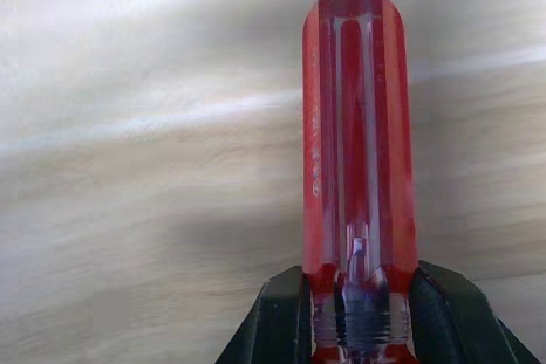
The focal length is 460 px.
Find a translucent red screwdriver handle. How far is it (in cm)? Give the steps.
Position in the image: (360, 233)
Endpoints: (305, 197), (413, 196)
Size in the image = √((413 − 305)² + (197 − 196)²) = 108 px
Physical size ≈ 2.2 cm
Depth = focal length × physical size / size in the image = 460 × 2.2 / 108 = 9.4 cm
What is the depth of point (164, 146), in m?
0.125
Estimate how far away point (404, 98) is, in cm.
9.5
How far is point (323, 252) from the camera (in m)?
0.091
